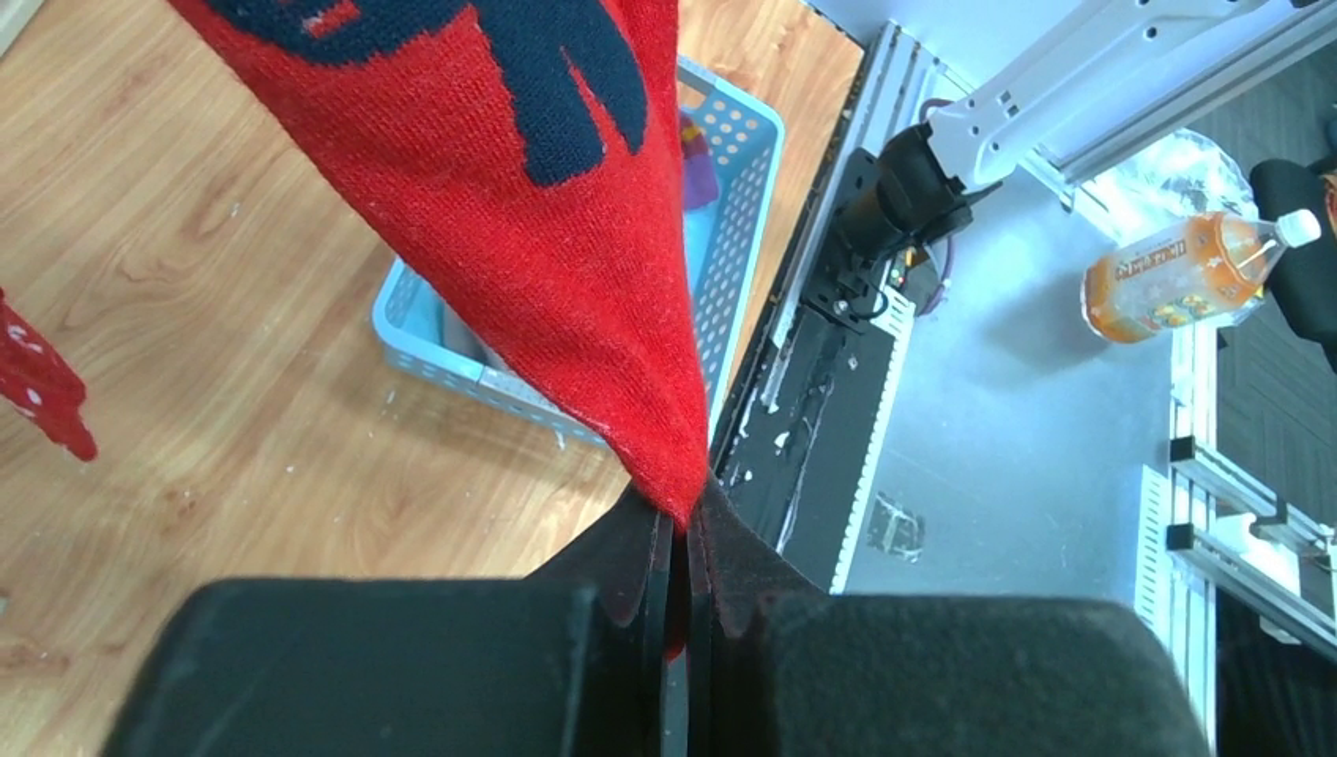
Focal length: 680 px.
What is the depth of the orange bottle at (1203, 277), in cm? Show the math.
True size ≈ 10.0 cm
Opposite edges: (1184, 219), (1215, 314)
Apparent size = sqrt((1215 - 1184)^2 + (314 - 219)^2) = 100 px
Distance from the camera = focal length * true size / apparent size = 680 * 10.0 / 100 = 68.0 cm
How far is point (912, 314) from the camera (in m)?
0.656
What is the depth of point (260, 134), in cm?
44.3
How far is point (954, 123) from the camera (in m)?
0.487
